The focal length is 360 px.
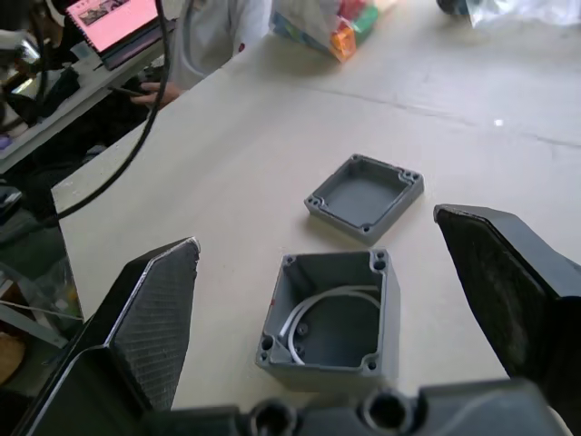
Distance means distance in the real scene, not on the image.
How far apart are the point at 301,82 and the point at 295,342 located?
14.74 inches

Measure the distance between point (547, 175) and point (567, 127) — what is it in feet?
0.183

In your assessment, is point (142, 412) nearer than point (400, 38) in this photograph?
Yes

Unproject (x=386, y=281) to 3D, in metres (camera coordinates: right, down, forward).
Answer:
(0.052, 0.035, 0.191)

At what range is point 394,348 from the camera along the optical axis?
7.47 inches

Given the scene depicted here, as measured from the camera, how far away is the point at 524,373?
6.7 centimetres

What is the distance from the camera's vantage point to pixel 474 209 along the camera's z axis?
3.45 inches

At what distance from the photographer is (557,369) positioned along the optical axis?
2.39 inches

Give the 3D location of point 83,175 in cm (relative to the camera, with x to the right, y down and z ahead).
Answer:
(-31.1, -6.0, 52.8)

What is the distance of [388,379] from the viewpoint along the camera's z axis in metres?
0.173

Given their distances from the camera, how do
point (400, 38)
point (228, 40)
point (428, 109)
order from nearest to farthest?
point (428, 109)
point (400, 38)
point (228, 40)

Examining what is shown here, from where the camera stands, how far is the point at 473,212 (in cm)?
8.4

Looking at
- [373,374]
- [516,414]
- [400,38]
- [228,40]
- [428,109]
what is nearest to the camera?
[516,414]

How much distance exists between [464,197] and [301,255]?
129 mm

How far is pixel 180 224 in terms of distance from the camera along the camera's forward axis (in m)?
0.368

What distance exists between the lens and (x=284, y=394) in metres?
0.212

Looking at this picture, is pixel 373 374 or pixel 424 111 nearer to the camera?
pixel 373 374

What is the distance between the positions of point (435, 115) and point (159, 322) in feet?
1.086

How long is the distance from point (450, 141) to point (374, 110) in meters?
0.103

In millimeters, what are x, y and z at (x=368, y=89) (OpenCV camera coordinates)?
(91, -148, 413)

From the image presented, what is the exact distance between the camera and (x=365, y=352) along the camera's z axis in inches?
8.03

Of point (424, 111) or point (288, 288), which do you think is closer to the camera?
point (288, 288)

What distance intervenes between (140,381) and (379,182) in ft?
0.868
